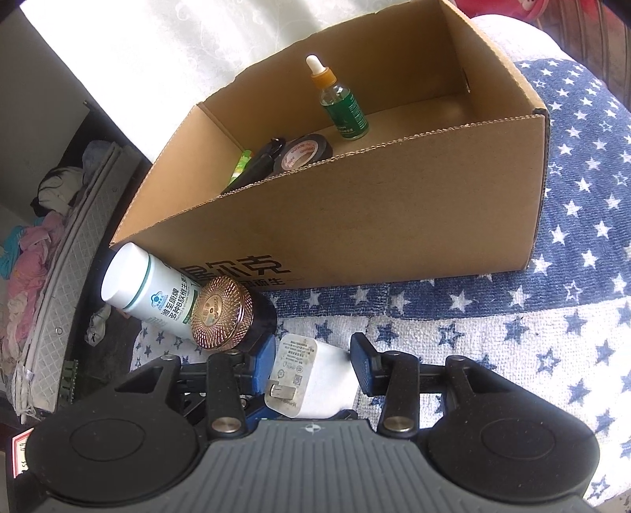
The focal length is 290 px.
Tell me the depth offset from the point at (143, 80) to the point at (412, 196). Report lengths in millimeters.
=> -252 millimeters.
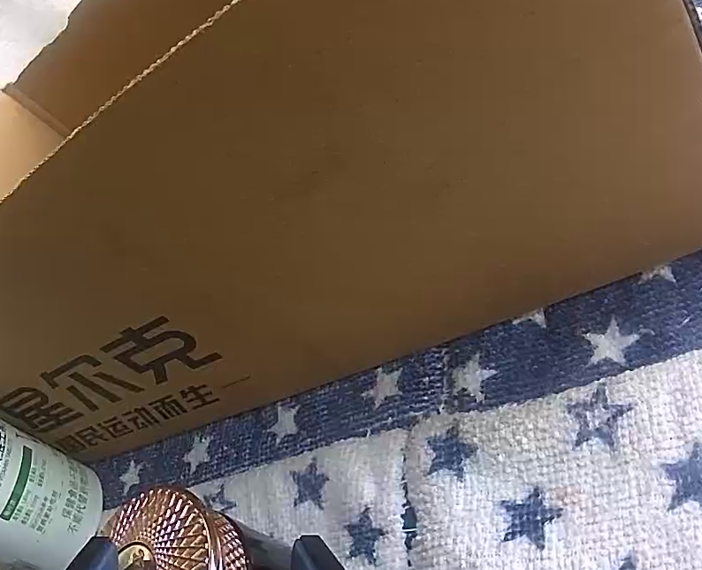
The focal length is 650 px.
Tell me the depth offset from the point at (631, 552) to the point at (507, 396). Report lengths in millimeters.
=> 39 millimeters.
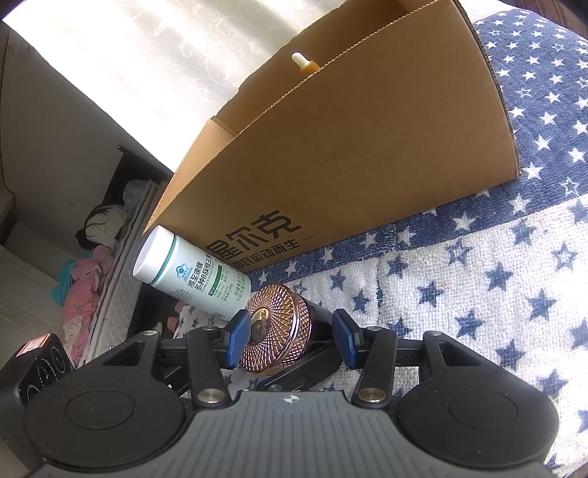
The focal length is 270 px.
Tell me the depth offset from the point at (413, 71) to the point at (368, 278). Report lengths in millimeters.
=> 78 millimeters.
